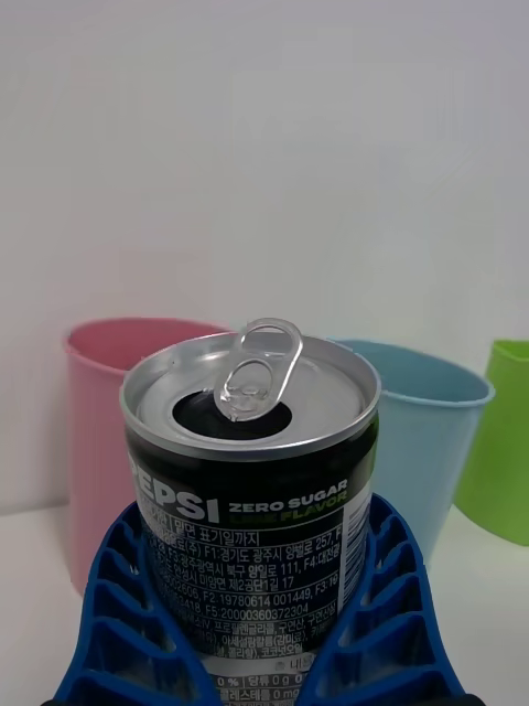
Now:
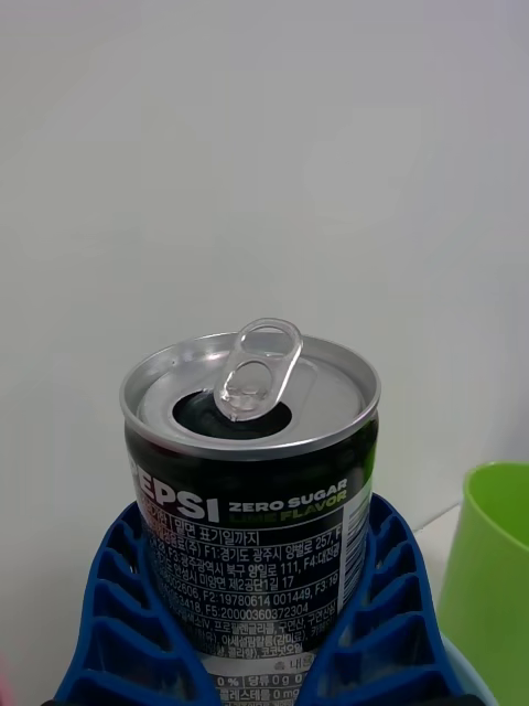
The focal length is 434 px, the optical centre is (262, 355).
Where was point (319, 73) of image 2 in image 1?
[421, 60]
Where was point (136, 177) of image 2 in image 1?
[316, 114]
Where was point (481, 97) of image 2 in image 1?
out of view
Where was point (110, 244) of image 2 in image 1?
[299, 149]
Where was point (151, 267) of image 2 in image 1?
[317, 166]
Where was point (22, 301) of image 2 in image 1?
[256, 173]
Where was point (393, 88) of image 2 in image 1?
[469, 70]
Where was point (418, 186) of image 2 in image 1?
[481, 138]
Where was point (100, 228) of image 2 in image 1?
[296, 140]
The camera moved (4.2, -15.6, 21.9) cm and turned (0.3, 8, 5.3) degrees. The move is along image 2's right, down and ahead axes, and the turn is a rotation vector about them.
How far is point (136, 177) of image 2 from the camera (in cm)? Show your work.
Match in image 1: (316, 114)
Lens distortion: small
Without the rotation = (316, 114) rotated by (-0.3, -8, -5.3) degrees = (233, 117)
Shift in x = 233 - 136 = 97 px
Pixels from centre = 233 - 262 = -29 px
Depth = (focal length * move right - pixels from centre * move ahead) / shift = (434 * 4.2 - (-29) * 21.9) / 97 = (1822.8 - (-635.1)) / 97 = 2457.9 / 97 = 25.3 cm
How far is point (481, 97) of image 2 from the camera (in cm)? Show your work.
Match in image 1: out of view, so can't triangulate
Depth ≈ 40.2 cm
